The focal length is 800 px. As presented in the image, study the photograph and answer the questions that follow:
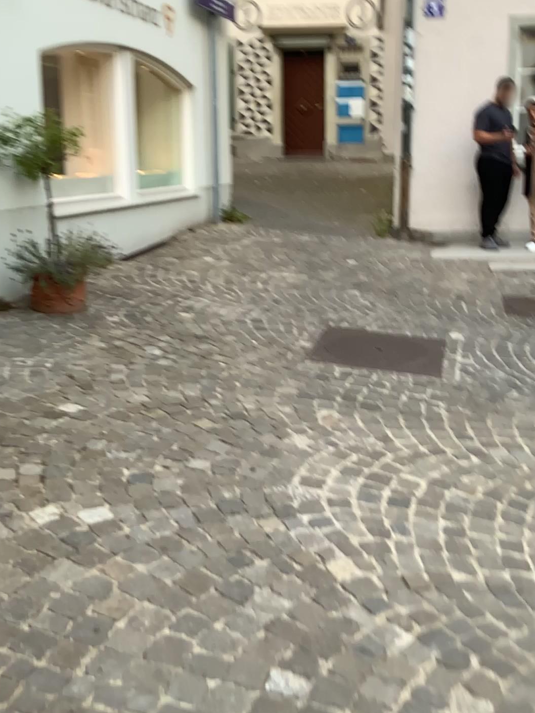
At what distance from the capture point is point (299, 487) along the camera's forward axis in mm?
3197

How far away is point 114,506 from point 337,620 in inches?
37.1

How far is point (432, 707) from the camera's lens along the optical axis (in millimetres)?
2081

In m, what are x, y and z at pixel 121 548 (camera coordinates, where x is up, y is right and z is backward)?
(-0.62, -0.47, -2.65)

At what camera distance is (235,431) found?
3722 mm

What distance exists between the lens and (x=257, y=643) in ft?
7.42

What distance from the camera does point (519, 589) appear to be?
8.71ft

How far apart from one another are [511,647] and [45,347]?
3264mm

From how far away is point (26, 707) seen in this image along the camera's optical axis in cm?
198

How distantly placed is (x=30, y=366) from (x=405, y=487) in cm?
221

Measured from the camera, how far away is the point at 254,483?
320 cm

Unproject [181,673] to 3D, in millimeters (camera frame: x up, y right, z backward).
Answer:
(-811, -218, -2124)

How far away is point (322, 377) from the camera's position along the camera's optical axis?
4573 mm

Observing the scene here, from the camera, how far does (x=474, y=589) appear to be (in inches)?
103

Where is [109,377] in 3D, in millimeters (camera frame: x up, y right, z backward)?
(-111, -836, -4305)
